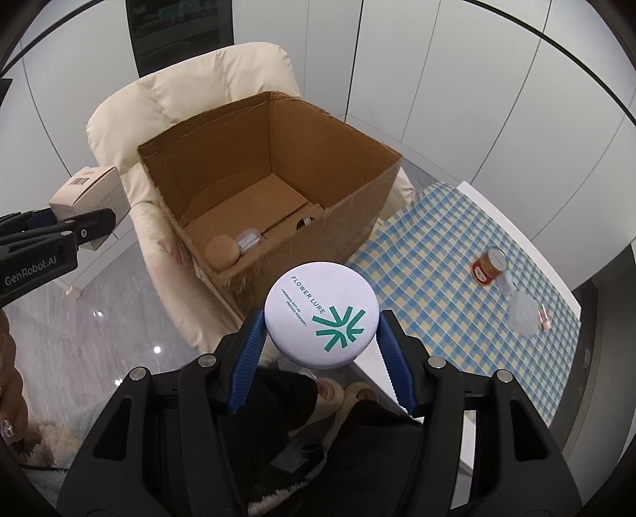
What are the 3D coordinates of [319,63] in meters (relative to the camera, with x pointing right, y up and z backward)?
(0.001, 0.959, -0.979)

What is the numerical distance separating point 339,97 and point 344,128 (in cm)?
119.7

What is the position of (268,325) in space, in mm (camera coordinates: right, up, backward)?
(-24, -34, -109)

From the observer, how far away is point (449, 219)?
0.48m

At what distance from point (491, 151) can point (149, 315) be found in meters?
1.65

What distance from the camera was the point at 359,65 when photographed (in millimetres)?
1101

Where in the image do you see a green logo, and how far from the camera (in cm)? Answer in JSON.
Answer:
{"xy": [341, 323], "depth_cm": 10.8}

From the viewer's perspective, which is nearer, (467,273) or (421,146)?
(467,273)

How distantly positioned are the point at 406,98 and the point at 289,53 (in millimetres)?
643

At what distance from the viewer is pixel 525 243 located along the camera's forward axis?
18.57 inches

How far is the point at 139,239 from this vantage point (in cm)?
33.0

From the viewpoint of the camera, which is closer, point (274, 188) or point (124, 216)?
point (124, 216)

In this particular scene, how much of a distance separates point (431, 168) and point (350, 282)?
1363mm

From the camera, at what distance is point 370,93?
1.19 metres

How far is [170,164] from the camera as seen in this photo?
351 millimetres

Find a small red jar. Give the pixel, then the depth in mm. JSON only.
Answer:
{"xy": [489, 266], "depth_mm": 366}

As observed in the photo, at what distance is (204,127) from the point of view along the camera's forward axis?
354 mm

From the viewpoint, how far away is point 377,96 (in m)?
1.17

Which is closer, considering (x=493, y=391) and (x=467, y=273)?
(x=493, y=391)
